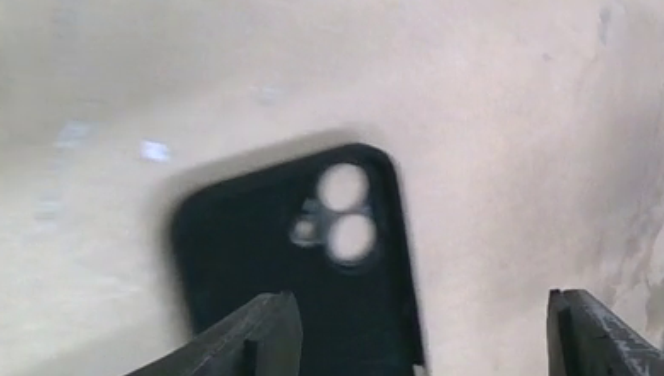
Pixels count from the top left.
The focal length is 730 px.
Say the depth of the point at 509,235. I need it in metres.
0.29 m
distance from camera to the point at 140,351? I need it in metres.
0.22 m
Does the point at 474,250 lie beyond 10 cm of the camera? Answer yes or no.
yes
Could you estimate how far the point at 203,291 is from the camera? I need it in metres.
0.23 m
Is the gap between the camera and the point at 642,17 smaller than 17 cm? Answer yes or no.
no
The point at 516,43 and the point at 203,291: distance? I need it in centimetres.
14 cm
